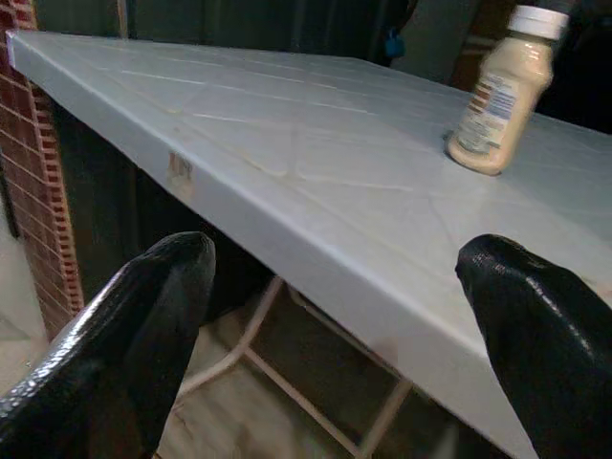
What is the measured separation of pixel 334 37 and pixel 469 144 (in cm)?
67.8

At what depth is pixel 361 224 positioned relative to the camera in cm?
22.6

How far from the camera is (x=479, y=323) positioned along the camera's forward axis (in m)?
0.093

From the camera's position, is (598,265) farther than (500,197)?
No

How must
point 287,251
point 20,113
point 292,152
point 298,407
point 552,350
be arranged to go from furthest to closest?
point 298,407 → point 20,113 → point 292,152 → point 287,251 → point 552,350

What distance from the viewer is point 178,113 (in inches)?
12.83

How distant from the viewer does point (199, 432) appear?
2.669ft

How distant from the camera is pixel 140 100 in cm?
33.5

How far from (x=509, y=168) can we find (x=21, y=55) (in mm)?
538

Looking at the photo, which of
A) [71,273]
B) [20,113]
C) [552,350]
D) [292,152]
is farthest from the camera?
[71,273]

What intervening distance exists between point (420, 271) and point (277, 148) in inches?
6.15

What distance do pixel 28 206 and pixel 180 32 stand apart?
38.5 centimetres

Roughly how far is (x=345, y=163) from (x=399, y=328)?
15.8cm

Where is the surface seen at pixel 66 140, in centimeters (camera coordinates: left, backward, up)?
(35.6, -57.9, 12.5)

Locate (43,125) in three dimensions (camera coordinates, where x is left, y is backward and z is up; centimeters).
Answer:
(36.9, -54.8, 13.9)

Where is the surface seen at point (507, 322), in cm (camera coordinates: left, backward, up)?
(-4.2, -8.0, -2.0)

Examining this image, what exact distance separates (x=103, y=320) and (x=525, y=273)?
0.077 metres

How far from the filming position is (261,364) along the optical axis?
836mm

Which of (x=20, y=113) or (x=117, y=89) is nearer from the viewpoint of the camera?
(x=117, y=89)

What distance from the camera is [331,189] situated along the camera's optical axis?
0.850 feet

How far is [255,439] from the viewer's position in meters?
0.822

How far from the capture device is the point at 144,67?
0.439m

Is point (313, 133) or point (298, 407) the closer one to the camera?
point (313, 133)
